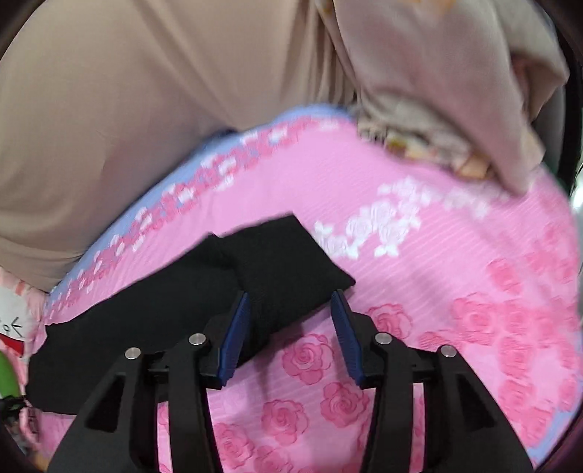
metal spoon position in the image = Not in the image.
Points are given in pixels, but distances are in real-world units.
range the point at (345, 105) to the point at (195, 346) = 0.453 m.
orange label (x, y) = No orange label in this image.
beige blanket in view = True.
